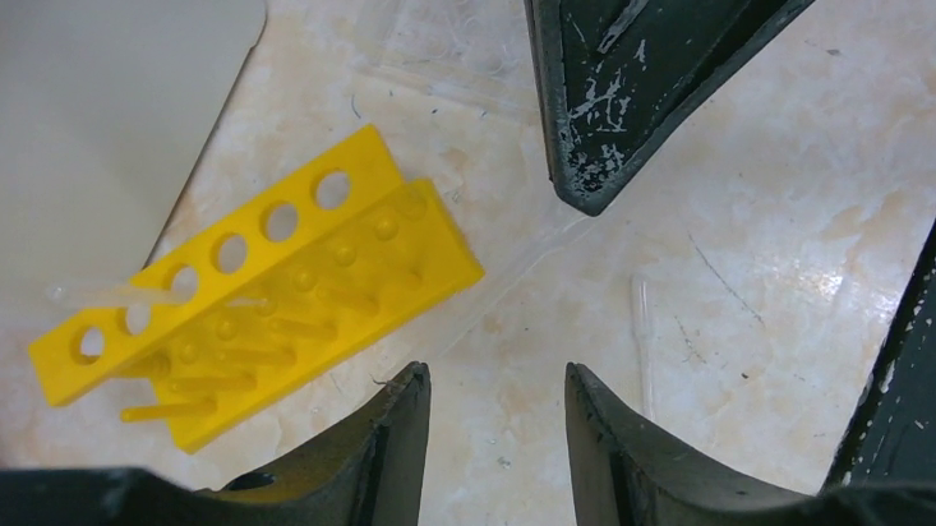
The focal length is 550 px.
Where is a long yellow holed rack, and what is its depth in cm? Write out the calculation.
Location: (373, 261)
Edges: (133, 377), (437, 194)
Size in the image = √((437 - 133)² + (377 - 194)²) = 355 px
Physical size ≈ 22.6 cm
Distance = focal length × physical size / size in the image = 550 × 22.6 / 355 = 35.0 cm
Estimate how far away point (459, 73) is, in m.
0.374
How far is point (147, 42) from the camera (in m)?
0.322
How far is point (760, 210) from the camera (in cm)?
32.6
